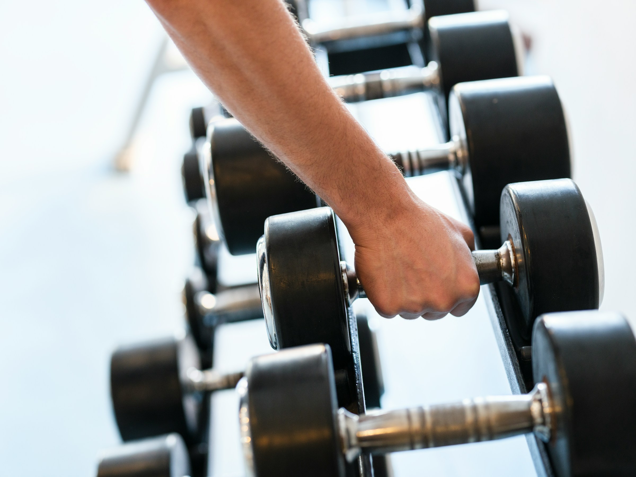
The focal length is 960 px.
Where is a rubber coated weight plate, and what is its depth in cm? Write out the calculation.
Location: (551, 247)
Opposite edges: (539, 181), (561, 310)
Size in the image = √((561 − 539)² + (310 − 181)²) = 131 px
True size ≈ 10.4 cm
Depth = focal length × true size / size in the image = 960 × 10.4 / 131 = 76.2 cm
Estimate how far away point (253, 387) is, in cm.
67.5
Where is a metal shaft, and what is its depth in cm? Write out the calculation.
Location: (447, 423)
Opposite edges: (342, 436), (552, 411)
Size in the image = √((552 − 342)² + (436 − 411)²) = 211 px
True size ≈ 15.0 cm
Depth = focal length × true size / size in the image = 960 × 15.0 / 211 = 68.2 cm
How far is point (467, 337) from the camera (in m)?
0.98
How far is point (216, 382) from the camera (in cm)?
107.2
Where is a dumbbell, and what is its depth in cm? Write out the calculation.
Location: (474, 153)
Opposite edges: (209, 193), (565, 127)
Size in the image = √((565 − 209)² + (193 − 127)²) = 362 px
True size ≈ 34.3 cm
Depth = focal length × true size / size in the image = 960 × 34.3 / 362 = 91.0 cm
